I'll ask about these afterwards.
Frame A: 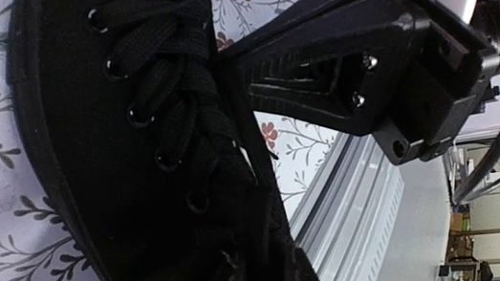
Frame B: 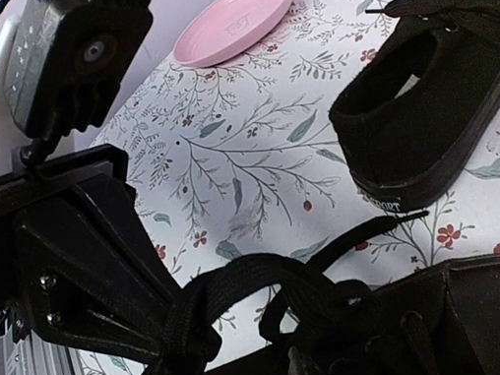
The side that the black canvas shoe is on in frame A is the left.
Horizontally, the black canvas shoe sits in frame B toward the right.
